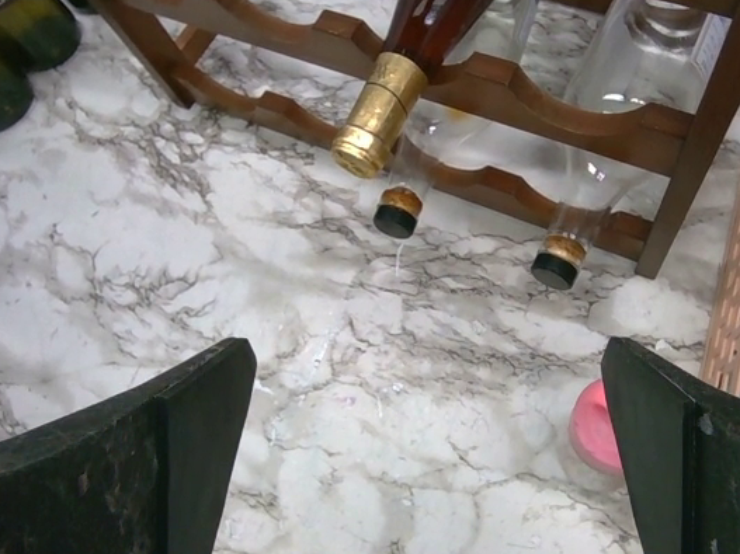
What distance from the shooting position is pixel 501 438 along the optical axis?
1.267 ft

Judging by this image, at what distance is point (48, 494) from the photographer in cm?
7.9

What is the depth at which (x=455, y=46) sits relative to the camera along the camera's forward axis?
334 mm

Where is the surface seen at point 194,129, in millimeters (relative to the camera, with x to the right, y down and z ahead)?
(-149, -127, 548)

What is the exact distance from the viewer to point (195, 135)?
0.545 metres

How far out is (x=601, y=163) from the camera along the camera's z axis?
1.226 feet

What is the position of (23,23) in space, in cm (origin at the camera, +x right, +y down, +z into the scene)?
(-30.1, -22.3, 57.2)

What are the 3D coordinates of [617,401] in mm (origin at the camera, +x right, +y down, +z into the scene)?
(56, 28, 132)

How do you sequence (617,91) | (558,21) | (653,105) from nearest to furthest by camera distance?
(653,105) → (617,91) → (558,21)

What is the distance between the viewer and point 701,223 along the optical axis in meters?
0.405

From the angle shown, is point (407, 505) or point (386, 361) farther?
point (386, 361)

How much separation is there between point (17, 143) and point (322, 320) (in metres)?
0.350

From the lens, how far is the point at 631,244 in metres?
0.385

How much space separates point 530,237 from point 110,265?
1.087 feet

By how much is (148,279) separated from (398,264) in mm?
198

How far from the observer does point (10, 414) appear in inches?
19.01

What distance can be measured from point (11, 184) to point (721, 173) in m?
0.587

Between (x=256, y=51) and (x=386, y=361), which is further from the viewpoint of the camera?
(x=256, y=51)

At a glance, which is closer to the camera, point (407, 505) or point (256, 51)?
point (407, 505)

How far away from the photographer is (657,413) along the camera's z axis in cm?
10.6

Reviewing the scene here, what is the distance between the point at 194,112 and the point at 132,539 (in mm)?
507

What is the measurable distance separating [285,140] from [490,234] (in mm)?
194

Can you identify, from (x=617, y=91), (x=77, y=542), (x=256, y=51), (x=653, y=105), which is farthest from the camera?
(x=256, y=51)
